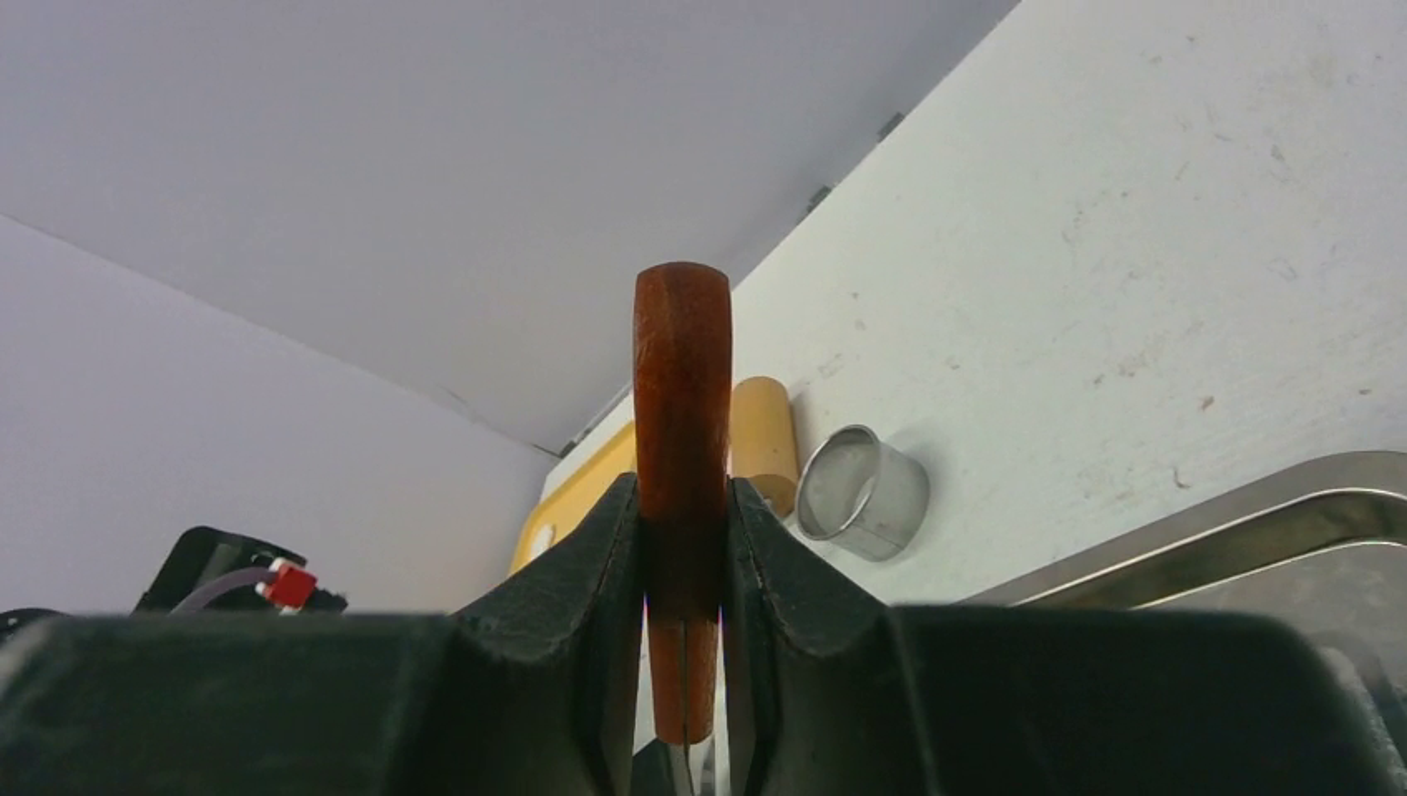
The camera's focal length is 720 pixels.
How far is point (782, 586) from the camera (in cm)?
8.6
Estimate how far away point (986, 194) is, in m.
0.41
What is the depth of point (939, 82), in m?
0.53
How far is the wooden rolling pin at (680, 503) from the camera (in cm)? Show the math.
Physical size ≈ 1.3 cm
Edges: (641, 503), (725, 503)
Size in pixels = 725 − 641 = 84 px
Depth = focal length × physical size / size in pixels = 720 × 1.3 / 84 = 11.1 cm
